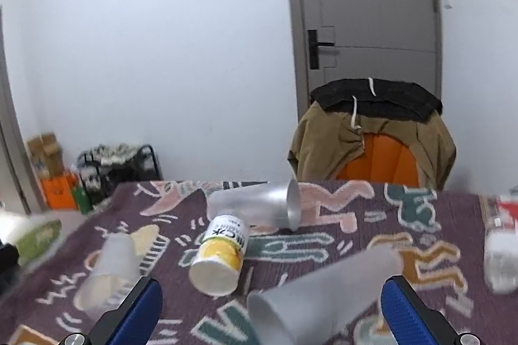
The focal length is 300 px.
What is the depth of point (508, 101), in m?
0.805
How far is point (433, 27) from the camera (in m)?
1.313
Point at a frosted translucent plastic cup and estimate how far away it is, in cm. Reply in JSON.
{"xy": [264, 203], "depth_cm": 46.7}
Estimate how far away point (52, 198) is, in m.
2.237
